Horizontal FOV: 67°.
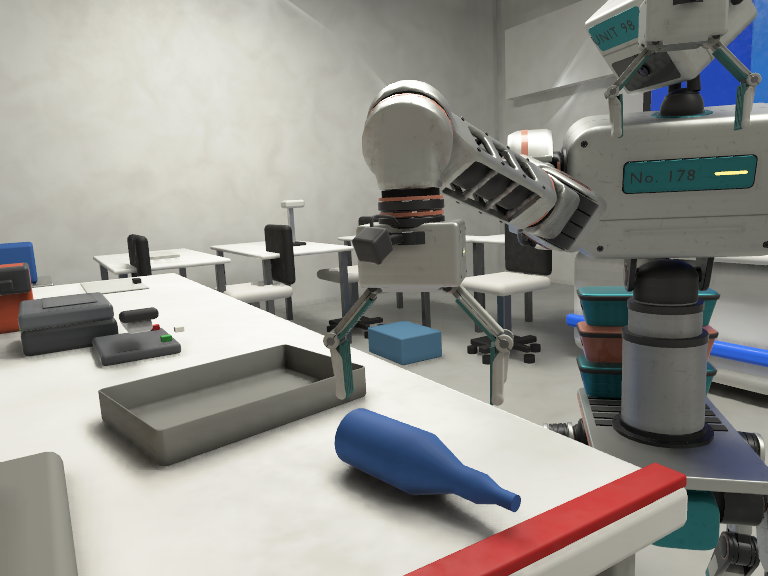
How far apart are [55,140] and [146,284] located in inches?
119.27

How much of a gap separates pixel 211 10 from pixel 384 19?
1.834 metres

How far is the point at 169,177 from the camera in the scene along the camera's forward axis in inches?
203.15

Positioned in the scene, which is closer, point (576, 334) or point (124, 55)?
point (576, 334)

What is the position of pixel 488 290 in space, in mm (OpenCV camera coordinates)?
(644, 15, 3556)

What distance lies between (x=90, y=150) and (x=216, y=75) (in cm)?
129.8

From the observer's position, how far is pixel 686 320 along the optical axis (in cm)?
112.9

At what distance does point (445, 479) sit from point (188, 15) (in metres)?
5.509

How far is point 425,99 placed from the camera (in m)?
0.511

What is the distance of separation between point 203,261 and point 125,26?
2.584 metres

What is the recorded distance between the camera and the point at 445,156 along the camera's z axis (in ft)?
1.724

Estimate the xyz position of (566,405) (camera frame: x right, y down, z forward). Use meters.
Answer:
(0.913, 0.588, 2.886)

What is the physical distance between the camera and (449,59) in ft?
21.593

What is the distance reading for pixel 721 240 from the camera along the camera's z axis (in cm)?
104.6

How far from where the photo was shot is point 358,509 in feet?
1.968

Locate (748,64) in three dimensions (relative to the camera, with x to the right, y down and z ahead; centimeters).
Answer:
(243.3, -149.2, 385.2)

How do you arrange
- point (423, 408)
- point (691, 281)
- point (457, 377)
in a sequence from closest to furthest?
point (423, 408) < point (691, 281) < point (457, 377)

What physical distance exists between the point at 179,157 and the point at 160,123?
1.056 ft

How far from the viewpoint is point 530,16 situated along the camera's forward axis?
6.421 meters

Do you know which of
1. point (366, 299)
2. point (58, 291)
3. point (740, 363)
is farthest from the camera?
point (740, 363)

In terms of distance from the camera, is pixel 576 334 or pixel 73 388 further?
pixel 576 334

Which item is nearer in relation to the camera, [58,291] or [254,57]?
[58,291]

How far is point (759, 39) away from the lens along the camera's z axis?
12.334ft
